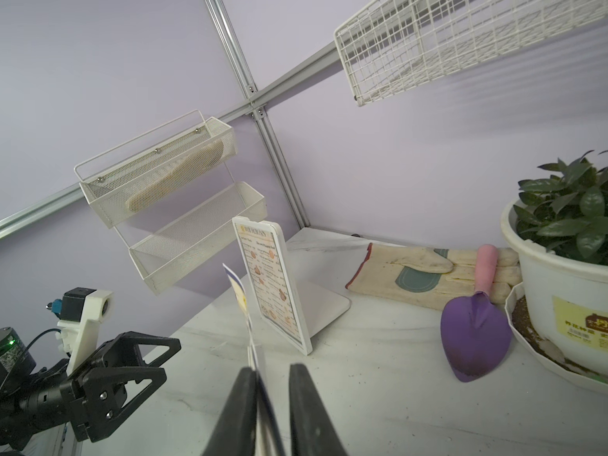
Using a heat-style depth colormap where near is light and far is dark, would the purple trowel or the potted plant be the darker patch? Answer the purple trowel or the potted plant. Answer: the purple trowel
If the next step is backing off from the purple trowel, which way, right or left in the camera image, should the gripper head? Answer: left
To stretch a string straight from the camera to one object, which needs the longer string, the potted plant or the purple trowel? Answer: the purple trowel
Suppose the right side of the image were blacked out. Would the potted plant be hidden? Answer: yes
